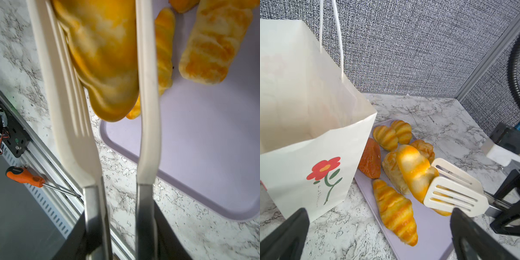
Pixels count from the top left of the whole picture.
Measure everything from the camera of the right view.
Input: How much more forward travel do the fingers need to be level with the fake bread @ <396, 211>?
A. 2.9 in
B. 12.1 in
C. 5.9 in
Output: C
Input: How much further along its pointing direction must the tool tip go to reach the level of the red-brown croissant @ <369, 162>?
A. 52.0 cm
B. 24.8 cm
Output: B
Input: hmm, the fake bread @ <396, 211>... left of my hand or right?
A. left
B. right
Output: B
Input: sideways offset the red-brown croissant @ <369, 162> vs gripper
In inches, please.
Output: left by 0.7 in
